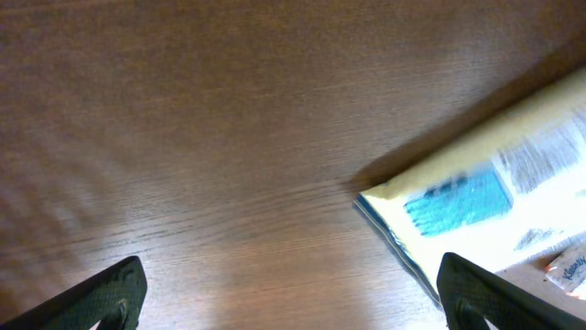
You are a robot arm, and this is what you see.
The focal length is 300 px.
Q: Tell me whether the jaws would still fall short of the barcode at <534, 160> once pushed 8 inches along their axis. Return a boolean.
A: false
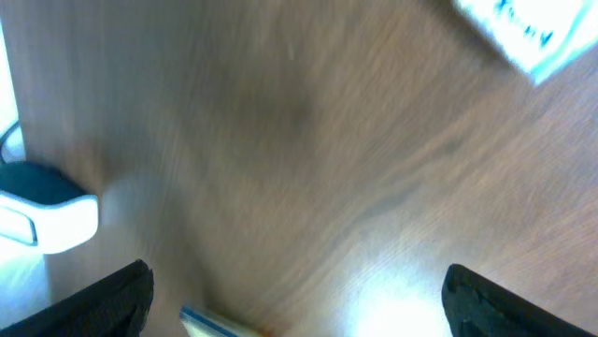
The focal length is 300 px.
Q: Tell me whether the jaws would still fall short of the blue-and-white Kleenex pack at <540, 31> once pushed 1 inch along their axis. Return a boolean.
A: true
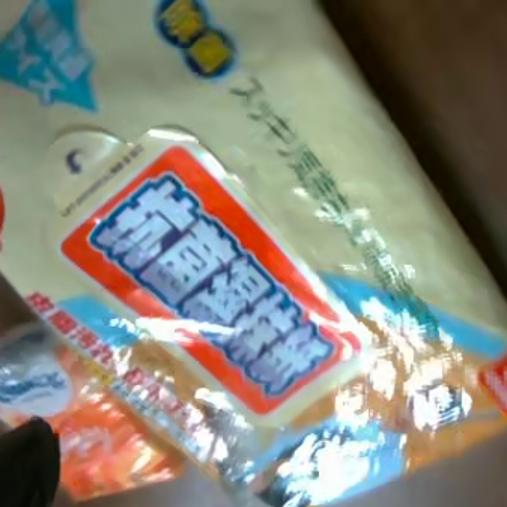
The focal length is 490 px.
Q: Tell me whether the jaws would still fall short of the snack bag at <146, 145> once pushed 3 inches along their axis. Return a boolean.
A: false
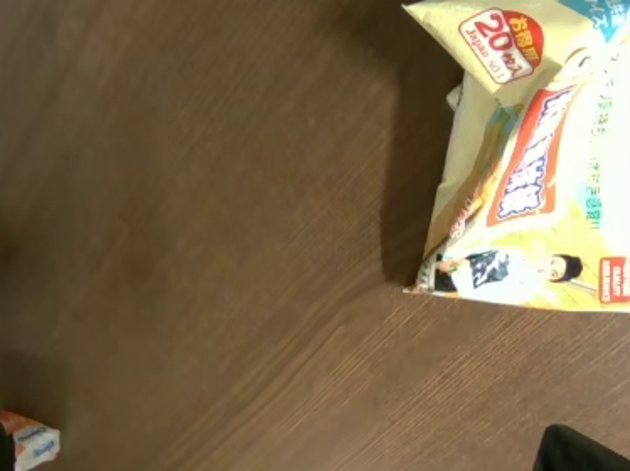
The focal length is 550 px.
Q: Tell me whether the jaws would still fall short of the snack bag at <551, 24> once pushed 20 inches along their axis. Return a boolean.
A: false
